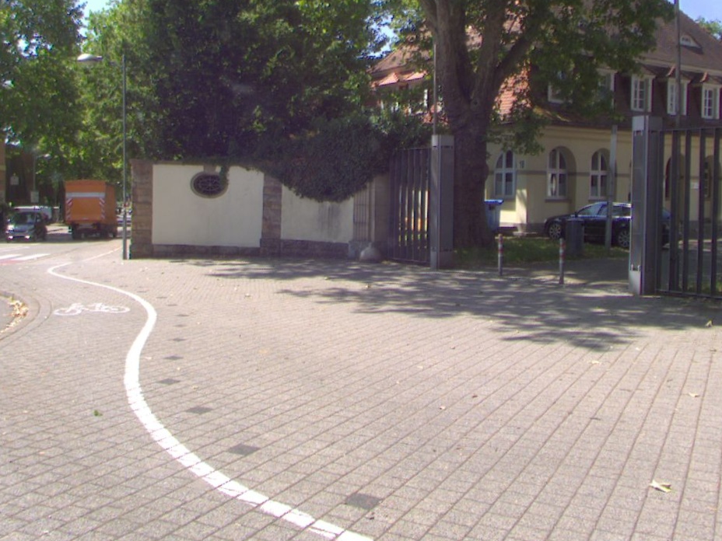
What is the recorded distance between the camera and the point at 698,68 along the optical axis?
3525 centimetres

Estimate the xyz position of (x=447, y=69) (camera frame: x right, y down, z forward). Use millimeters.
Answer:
(2324, -5216, 20443)

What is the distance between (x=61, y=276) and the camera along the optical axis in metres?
16.0

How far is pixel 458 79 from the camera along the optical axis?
21006 millimetres

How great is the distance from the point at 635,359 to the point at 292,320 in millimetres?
4233

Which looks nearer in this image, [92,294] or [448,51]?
[92,294]

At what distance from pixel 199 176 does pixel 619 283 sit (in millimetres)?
12177

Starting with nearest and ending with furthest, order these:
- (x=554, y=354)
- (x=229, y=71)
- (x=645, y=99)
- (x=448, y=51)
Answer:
1. (x=554, y=354)
2. (x=448, y=51)
3. (x=229, y=71)
4. (x=645, y=99)

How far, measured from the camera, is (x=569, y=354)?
26.2ft

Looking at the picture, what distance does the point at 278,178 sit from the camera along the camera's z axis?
21.5 metres

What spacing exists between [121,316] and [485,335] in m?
4.81

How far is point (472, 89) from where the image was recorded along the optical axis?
21189 millimetres

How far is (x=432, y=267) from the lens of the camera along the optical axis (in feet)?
59.1

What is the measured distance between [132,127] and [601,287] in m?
16.2

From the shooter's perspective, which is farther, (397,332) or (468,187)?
(468,187)

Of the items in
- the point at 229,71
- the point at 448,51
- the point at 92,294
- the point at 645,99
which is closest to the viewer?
the point at 92,294

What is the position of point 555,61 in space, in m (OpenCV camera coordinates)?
(6.10, -6.35, 24.06)

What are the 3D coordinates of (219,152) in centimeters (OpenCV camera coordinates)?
(-454, -360, 2384)

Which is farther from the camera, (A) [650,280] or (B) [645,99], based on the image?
(B) [645,99]

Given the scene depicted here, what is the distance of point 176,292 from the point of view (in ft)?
43.0

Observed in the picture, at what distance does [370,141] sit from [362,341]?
1126 centimetres

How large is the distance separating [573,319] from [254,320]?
4342 mm

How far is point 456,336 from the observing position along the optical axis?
9050 mm
